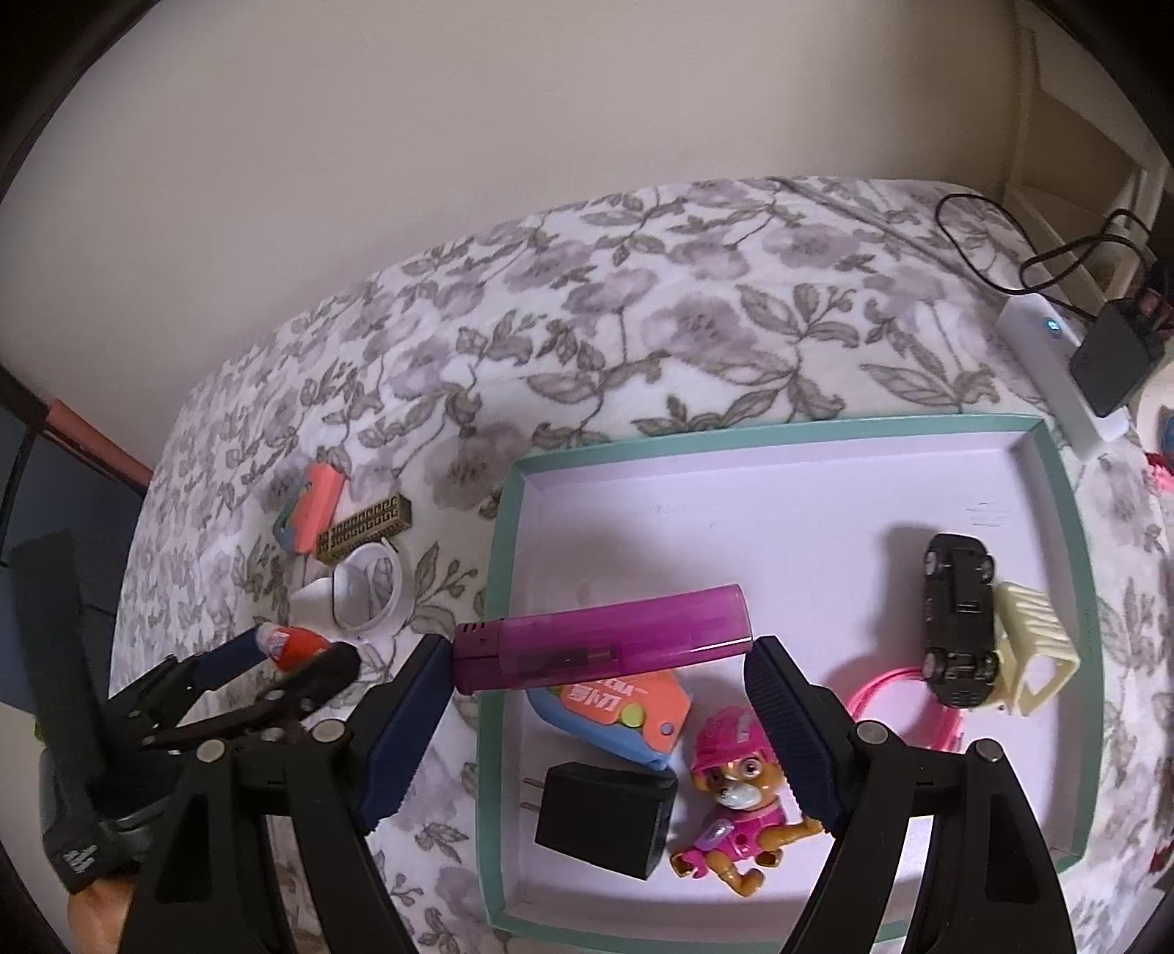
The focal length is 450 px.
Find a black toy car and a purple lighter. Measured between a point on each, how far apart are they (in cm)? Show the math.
Black toy car: pixel (960, 667), depth ≈ 12.6 cm
Purple lighter: pixel (679, 630), depth ≈ 10.8 cm
Gap across the image ≈ 12.5 cm
Depth gap = 12.6 − 10.8 = 1.8 cm
Distance = √(gap across the image² + depth gap²) = √(12.5² + 1.8²) = 12.6 cm
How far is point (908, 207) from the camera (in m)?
0.26
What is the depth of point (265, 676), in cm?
26.3
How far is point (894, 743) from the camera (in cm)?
6.1
